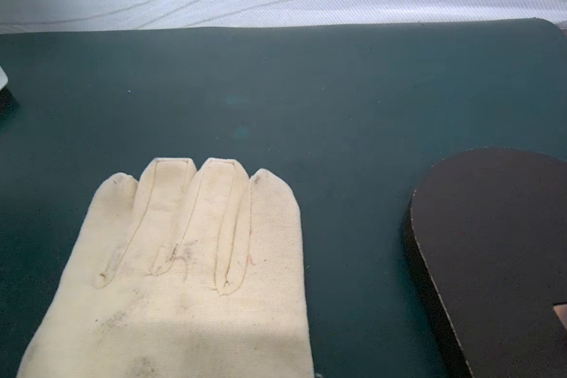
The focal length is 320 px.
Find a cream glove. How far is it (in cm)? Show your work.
Pixel: (174, 327)
Edges: (30, 343), (309, 342)
Span in the image = √((309 − 30)² + (343 − 342)²) = 279 px
True span ≈ 14.4 cm
Depth = focal length × true span / span in the image = 320 × 14.4 / 279 = 16.5 cm
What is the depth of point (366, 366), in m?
0.163
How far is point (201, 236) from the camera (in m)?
0.193
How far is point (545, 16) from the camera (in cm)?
34.5
